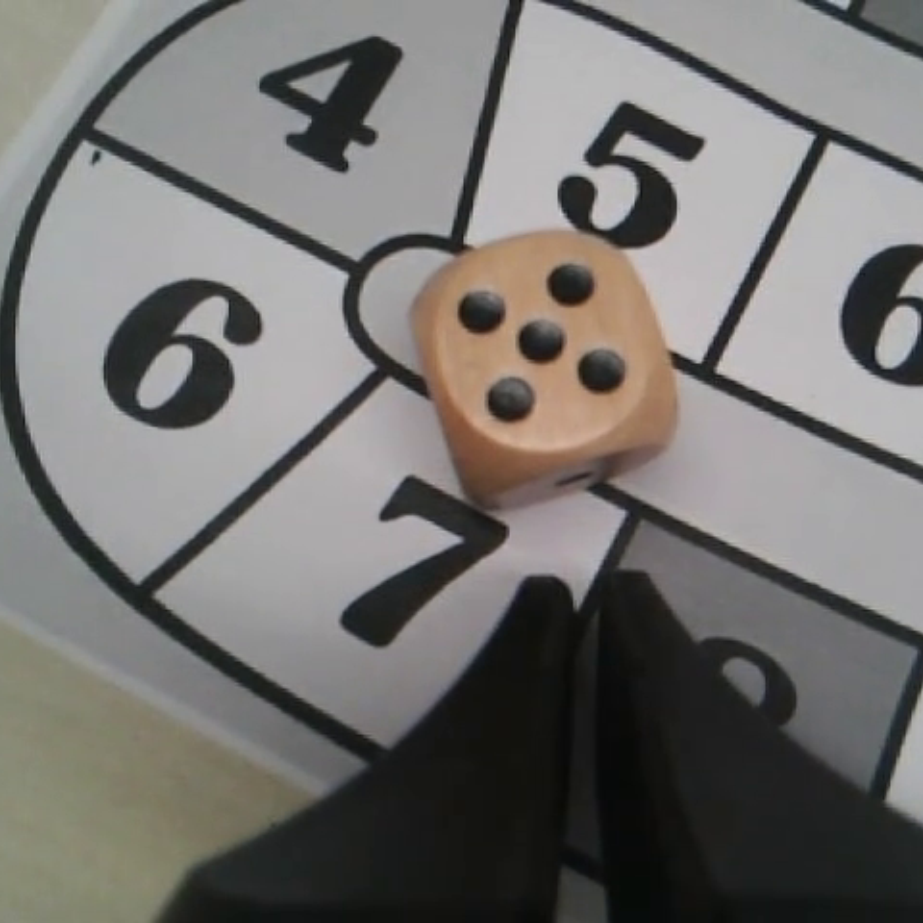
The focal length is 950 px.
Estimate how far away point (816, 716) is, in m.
0.13
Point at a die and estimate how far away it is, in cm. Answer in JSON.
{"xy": [543, 364], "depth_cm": 11.4}
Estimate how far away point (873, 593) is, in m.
0.14
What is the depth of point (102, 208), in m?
0.14
